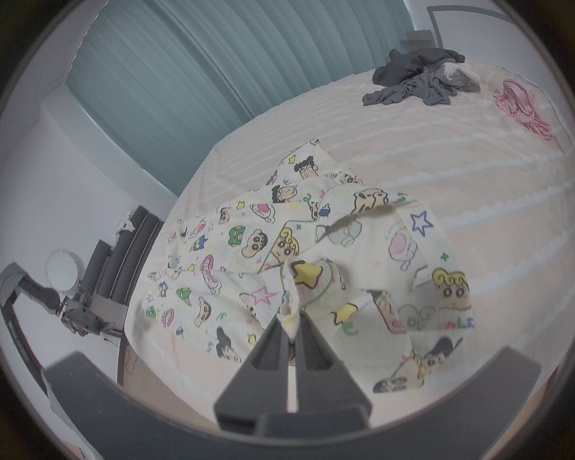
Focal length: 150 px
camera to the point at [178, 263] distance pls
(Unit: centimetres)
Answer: 34 cm.
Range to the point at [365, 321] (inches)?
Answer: 4 in.
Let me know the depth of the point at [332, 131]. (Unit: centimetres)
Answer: 35 cm.
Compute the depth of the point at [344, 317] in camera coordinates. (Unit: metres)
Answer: 0.11 m.
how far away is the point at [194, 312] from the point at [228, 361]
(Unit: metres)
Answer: 0.11 m.
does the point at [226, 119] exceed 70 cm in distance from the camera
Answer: Yes.
